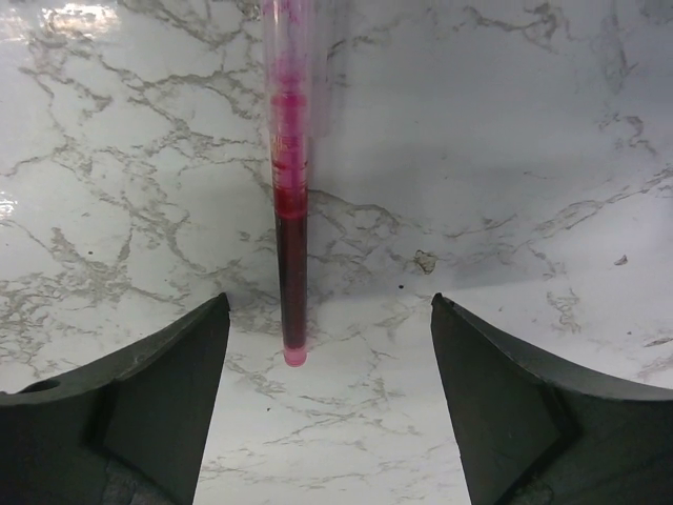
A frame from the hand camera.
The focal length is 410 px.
Ignoring left-right and up-down, how far ahead of the fingers along the approach axis is the pink pen, in inches?
-> 0.4 inches
Verify: TCP axis passes within 2 inches of the pink pen.
A: Yes
B: No
-> B
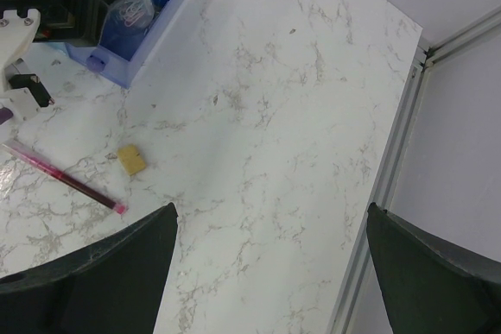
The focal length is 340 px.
Ignoring left-right and up-down, how far ahead of the fingers along the approach axis is the thin red pen?
A: 3.3 inches
B: 6.7 inches
-> B
